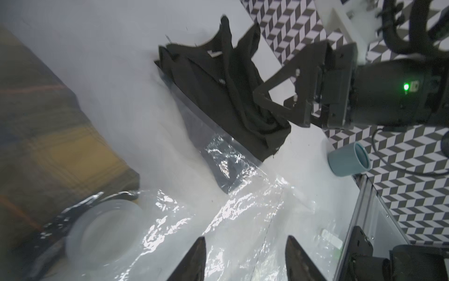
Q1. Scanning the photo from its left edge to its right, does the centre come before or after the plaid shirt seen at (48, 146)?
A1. after

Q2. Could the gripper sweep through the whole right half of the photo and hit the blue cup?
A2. yes

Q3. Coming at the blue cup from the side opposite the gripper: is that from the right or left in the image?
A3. right

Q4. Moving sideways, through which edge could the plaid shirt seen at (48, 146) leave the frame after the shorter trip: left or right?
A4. left

